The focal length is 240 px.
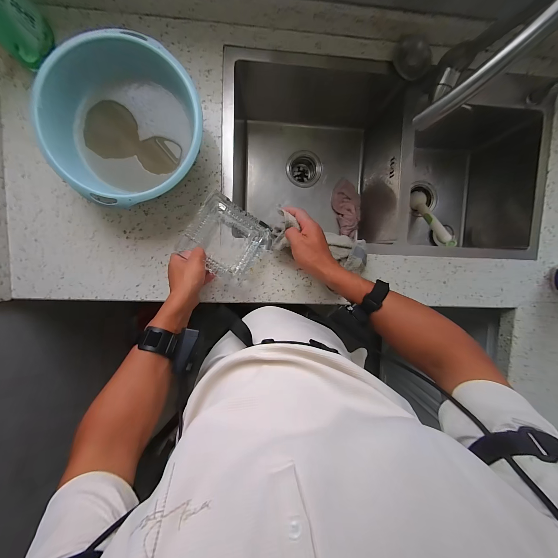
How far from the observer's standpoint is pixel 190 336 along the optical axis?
14.80 inches

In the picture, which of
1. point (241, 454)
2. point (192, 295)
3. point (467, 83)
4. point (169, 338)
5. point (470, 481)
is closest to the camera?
point (470, 481)

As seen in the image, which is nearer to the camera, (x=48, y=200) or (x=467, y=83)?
(x=467, y=83)

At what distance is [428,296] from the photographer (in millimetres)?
588

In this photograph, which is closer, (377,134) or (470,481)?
(470,481)

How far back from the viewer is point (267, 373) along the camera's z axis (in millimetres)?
324

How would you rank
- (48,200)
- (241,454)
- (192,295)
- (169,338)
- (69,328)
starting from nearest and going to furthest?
1. (241,454)
2. (169,338)
3. (192,295)
4. (48,200)
5. (69,328)

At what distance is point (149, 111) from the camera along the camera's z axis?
0.460 meters

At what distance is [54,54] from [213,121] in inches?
10.32

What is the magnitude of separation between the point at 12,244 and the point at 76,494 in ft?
1.764

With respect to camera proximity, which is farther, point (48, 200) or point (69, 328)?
point (69, 328)

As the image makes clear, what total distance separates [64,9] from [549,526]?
37.80 inches

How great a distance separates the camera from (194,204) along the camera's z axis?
530 millimetres

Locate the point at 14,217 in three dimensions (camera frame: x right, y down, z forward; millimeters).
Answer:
(-557, -130, 506)

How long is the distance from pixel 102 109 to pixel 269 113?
487mm

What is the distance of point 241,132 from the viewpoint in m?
0.677

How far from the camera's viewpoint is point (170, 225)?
1.730ft

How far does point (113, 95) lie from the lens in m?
0.456

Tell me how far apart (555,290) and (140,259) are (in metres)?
0.990

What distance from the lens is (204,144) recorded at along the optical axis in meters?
0.518

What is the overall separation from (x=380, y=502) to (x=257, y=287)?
42.3 centimetres

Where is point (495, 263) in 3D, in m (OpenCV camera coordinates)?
(0.537, -0.038, 0.598)

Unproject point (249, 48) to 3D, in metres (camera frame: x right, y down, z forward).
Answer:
(-0.064, -0.497, 0.519)
